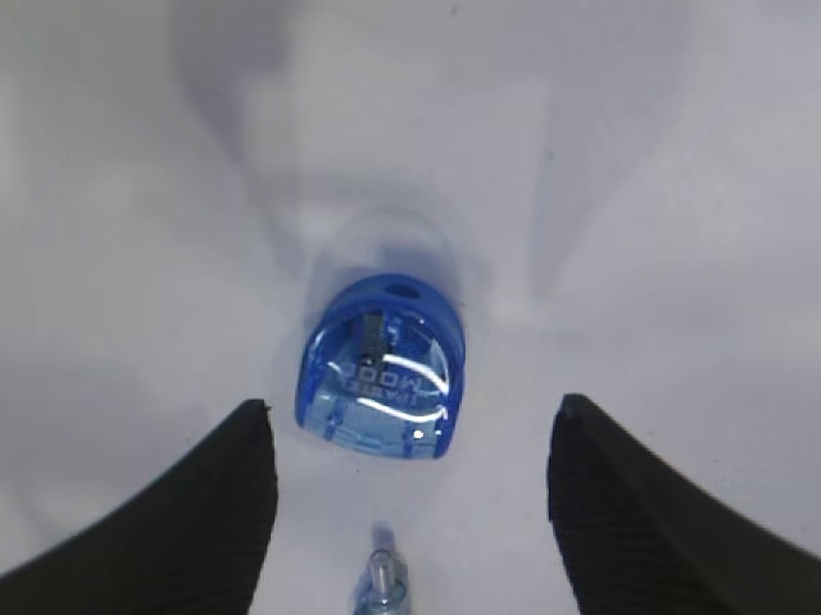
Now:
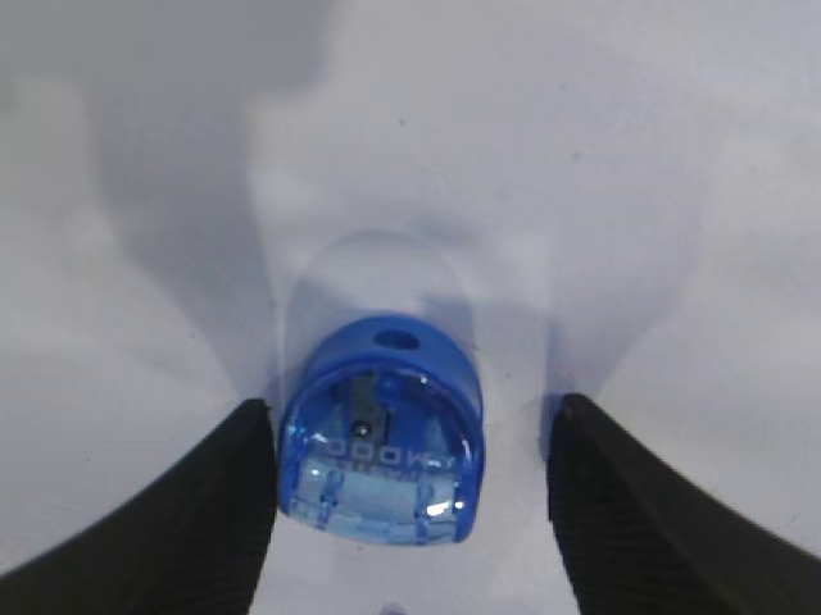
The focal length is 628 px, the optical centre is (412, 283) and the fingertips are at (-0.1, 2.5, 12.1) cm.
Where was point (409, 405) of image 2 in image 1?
[408, 340]
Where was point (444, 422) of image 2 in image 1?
[434, 356]
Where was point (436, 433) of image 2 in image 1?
[427, 365]
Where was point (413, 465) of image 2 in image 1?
[406, 388]
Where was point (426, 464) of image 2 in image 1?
[417, 388]
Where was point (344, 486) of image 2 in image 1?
[348, 409]
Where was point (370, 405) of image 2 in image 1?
[375, 340]
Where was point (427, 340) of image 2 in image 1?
[426, 293]
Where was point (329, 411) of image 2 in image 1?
[342, 344]
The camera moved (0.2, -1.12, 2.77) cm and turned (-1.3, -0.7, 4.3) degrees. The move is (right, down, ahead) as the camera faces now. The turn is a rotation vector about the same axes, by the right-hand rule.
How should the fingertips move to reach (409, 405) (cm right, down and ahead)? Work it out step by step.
Match in image 1: (408, 340)
Lens distortion: small
Without the rotation = (408, 340) rotated by (1.3, 0.7, -4.3) degrees = (419, 326)
Disparity in y = 326 - 405 = -79 px
Pixels from centre = 326 - 283 = 43 px
Depth = (focal length · move down - pixels from centre · move ahead) / disparity = (628 · (-1.12) - 43 · 2.77) / (-79) = (-703.36 - 119.11) / (-79) = -822.47 / (-79) = 10.4 cm
Right of the camera = (x - centre x) · depth / focal length = (409 - 412) · 10.4 / 628 = 0.0 cm
Down from the camera = (y - centre y) · depth / focal length = (405 - 283) · 10.4 / 628 = 2.0 cm
From the fingertips = (right, down, depth) - fingertips = (0.0, 2.0, 10.4) - (-0.1, 2.5, 12.1) = (0.1, -0.5, -1.7) cm
Between the fingers? maybe
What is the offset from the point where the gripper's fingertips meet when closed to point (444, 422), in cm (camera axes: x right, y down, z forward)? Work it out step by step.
Match in image 1: (434, 356)
Lens distortion: small
Without the rotation = (434, 356) rotated by (1.3, 0.7, -4.3) degrees = (446, 340)
Disparity in y = 340 - 422 = -82 px
Pixels from centre = 340 - 283 = 57 px
Depth = (focal length · move down - pixels from centre · move ahead) / disparity = (628 · (-1.12) - 57 · 2.77) / (-82) = (-703.36 - 157.89) / (-82) = -861.25 / (-82) = 10.5 cm
Right of the camera = (x - centre x) · depth / focal length = (444 - 412) · 10.5 / 628 = 0.5 cm
Down from the camera = (y - centre y) · depth / focal length = (422 - 283) · 10.5 / 628 = 2.3 cm
From the fingertips = (right, down, depth) - fingertips = (0.5, 2.3, 10.5) - (-0.1, 2.5, 12.1) = (0.6, -0.2, -1.6) cm
Between the fingers? yes
